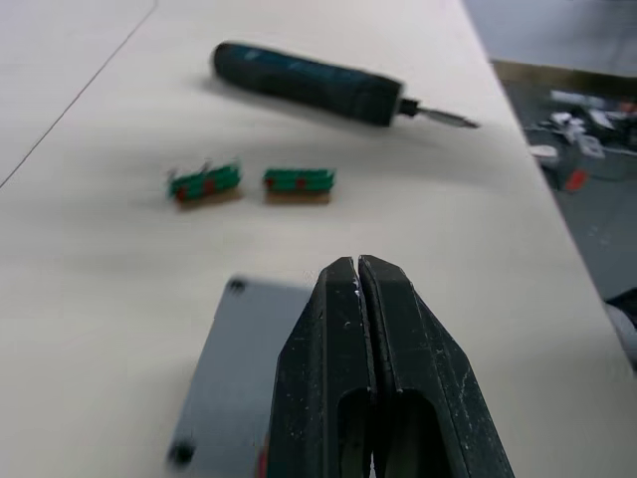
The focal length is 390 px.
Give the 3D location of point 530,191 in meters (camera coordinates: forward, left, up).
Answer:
(0.296, -0.160, 0.035)

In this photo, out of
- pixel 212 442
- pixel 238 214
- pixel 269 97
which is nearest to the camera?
pixel 212 442

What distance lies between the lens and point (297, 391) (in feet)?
0.190

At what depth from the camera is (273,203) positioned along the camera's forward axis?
265 millimetres

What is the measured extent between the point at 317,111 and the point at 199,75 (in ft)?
0.407

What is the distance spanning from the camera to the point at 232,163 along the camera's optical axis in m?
0.288

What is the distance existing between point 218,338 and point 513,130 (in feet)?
1.042

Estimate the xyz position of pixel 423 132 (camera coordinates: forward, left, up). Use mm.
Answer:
(332, -88, 89)

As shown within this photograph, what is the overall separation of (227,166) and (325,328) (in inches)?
8.52

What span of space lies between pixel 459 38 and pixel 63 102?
17.16 inches

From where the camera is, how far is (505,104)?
374 mm

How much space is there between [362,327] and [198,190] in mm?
215

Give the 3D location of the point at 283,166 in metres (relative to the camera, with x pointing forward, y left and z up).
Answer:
(0.290, 0.026, 0.053)

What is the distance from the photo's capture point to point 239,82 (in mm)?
348

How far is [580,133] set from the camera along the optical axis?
1246 mm

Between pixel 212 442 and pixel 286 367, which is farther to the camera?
pixel 212 442

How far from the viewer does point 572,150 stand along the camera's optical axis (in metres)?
1.164

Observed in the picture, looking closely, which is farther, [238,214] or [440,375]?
[238,214]

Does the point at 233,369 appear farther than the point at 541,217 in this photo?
No

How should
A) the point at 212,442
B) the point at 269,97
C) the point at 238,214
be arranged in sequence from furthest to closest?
the point at 269,97, the point at 238,214, the point at 212,442

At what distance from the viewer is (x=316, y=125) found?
0.327 metres

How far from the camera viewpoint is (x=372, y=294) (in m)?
0.073

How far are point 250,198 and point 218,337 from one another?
0.135 meters
